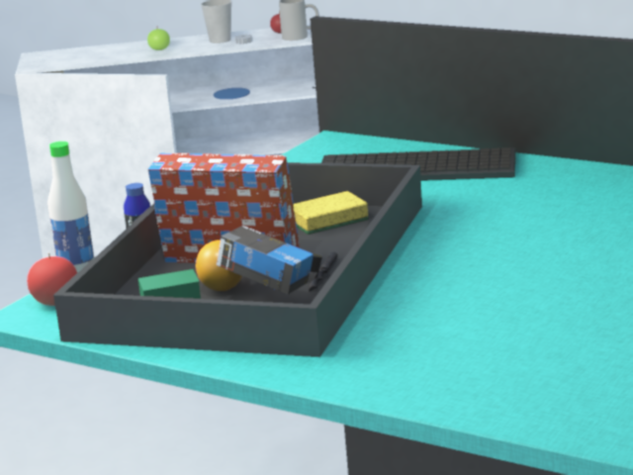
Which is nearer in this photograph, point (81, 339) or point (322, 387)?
point (322, 387)

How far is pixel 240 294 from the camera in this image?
8.267 ft

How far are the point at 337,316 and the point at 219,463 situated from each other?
5.297 ft

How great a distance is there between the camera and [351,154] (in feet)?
10.05

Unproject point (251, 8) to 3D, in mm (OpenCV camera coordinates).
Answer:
(-237, -839, 6033)

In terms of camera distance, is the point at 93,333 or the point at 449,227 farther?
the point at 449,227

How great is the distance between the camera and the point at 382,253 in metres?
2.58

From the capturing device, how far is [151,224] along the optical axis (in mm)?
2690

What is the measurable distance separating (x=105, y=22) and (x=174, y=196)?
13.442ft

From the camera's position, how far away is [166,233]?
2.64 meters

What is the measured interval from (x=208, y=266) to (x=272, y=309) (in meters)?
0.24

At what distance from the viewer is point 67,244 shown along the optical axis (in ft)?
8.45

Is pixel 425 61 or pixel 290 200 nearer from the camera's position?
pixel 290 200

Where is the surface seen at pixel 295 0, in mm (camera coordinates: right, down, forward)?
(-59, -657, 4565)

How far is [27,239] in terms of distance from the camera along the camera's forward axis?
542.8cm

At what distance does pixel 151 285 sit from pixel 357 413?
454 millimetres

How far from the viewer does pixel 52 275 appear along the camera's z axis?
2505 millimetres
